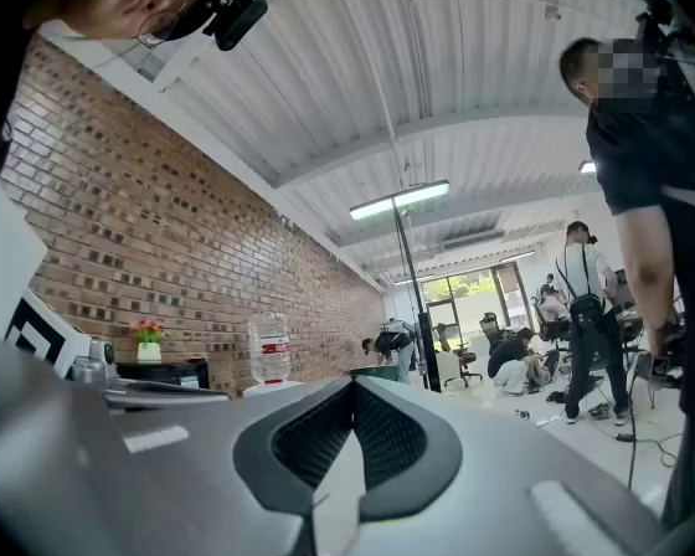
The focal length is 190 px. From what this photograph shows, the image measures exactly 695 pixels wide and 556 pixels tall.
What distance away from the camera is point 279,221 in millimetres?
1728

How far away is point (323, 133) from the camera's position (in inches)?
54.76

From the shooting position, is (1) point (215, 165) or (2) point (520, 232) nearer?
(1) point (215, 165)

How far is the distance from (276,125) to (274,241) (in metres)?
0.974

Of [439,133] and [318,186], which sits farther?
[318,186]

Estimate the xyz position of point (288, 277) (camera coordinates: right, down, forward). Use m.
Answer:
(-0.534, -0.008, 1.663)

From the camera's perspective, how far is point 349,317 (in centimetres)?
271.9

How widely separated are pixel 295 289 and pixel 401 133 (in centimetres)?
166.7

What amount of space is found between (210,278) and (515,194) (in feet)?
12.288

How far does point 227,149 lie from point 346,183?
1233 mm

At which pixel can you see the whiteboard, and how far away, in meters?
[474, 310], 3.393 meters

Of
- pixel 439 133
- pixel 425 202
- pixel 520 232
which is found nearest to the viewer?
pixel 439 133

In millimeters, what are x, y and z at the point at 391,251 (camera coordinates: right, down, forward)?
(898, -553, 3743)

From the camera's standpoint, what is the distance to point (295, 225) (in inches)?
78.05

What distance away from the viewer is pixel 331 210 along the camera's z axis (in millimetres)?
2422

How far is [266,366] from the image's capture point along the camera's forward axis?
875 millimetres

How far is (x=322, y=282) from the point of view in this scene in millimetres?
2227

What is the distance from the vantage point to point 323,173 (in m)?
1.638
